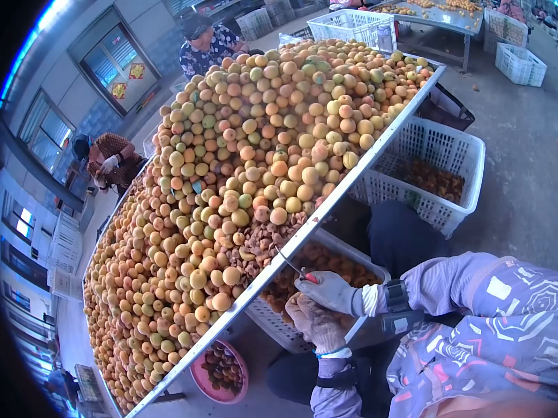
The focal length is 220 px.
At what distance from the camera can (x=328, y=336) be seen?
0.322 m

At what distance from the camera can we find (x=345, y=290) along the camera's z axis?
0.345m

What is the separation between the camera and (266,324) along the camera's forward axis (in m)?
0.610

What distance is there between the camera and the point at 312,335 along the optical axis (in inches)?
13.18

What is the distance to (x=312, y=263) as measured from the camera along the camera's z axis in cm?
76.3

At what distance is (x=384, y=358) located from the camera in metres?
0.305

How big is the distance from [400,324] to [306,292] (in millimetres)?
173

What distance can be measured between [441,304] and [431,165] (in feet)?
2.675

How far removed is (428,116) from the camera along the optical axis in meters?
0.694

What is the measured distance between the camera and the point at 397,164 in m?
0.935

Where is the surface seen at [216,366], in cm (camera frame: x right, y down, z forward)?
(-33.3, 74.5, 79.2)

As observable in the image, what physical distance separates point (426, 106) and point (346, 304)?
90.3 centimetres

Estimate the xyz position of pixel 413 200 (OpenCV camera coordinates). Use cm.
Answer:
(46.3, -2.7, 64.1)

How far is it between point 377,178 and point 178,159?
66.6 cm

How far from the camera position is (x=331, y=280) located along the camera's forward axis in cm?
37.3

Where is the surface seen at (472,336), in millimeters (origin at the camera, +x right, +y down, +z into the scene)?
(227, 164, 144)

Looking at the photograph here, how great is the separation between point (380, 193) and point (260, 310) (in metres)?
0.624
